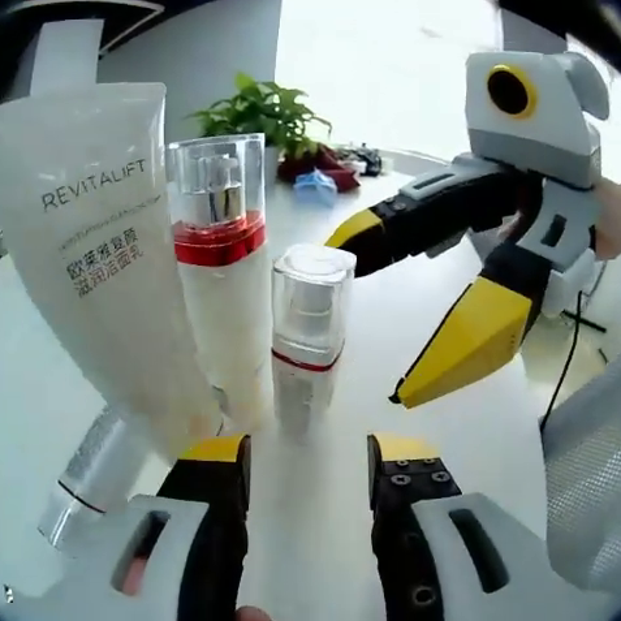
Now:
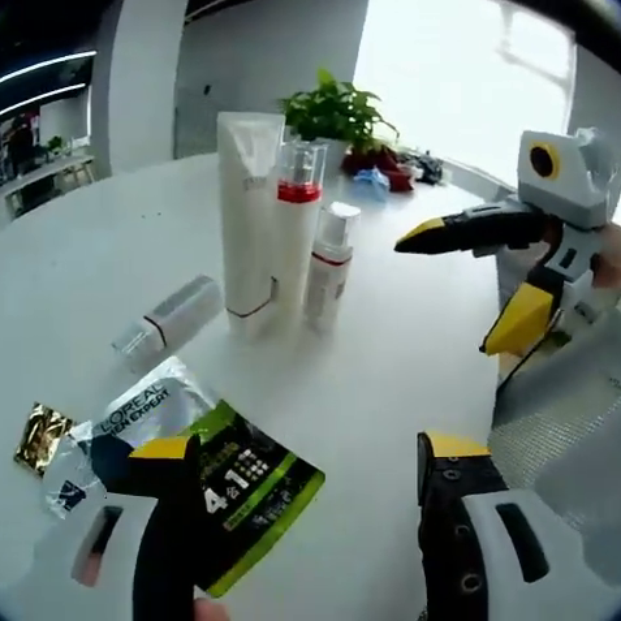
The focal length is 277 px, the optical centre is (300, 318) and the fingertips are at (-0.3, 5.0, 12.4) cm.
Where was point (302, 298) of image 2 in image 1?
[272, 403]
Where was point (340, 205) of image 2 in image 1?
[310, 257]
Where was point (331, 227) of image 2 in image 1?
[300, 298]
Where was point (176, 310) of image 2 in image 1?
[94, 465]
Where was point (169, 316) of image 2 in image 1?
[87, 476]
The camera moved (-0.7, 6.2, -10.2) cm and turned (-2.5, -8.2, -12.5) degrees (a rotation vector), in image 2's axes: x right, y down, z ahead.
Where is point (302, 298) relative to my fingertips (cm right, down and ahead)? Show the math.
In image 1: (272, 403)
Lens distortion: small
With the camera's turn undone = (272, 403) rotated by (2.5, 8.2, 12.5) degrees = (295, 386)
Parallax in y = 386 - 298 = 88 px
Pixels from centre = 386 - 318 = 68 px
Depth = (focal length · move down - pixels from centre · move ahead) / parallax = (277 · 6.2 - 68 · (-10.2)) / 88 = (1717.4 - (-693.6)) / 88 = 2411 / 88 = 27.4 cm
Right of the camera = (x - centre x) · depth / focal length = (302 - 300) · 27.4 / 277 = 0.2 cm
Down from the camera = (y - centre y) · depth / focal length = (298 - 318) · 27.4 / 277 = -2.0 cm
Offset = (right, down, depth) - fingertips = (0.2, -2.0, 27.4) - (-0.3, 5.0, 12.4) = (0.5, -7.0, 15.0) cm
Would closing now pinch that exact spot? no
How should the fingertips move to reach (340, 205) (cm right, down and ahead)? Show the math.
In image 1: (310, 257)
Lens distortion: too large to triangulate
Depth ≈ 20.7 cm
Right of the camera ≈ 3.2 cm
Down from the camera ≈ -9.1 cm
Offset = (right, down, depth) - fingertips = (3.2, -9.1, 20.7) - (-0.3, 5.0, 12.4) = (3.5, -14.1, 8.3) cm
Would closing now pinch that exact spot? no
